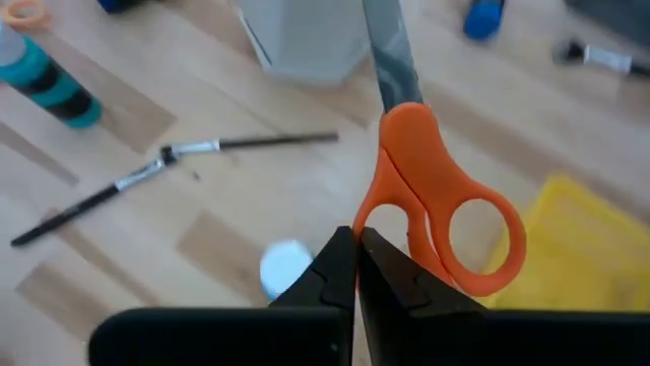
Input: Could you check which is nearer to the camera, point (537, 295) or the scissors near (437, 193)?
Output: The scissors near (437, 193), it seems.
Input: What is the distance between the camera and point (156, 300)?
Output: Looks like 24.6 cm.
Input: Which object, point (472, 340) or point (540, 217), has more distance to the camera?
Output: Point (540, 217) sits farther back.
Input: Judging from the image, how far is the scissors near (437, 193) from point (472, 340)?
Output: That's roughly 7.1 cm.
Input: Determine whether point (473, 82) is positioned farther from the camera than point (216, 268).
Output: yes
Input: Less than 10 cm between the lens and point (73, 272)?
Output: no
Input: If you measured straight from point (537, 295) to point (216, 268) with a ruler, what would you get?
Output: Estimated: 25.6 cm.
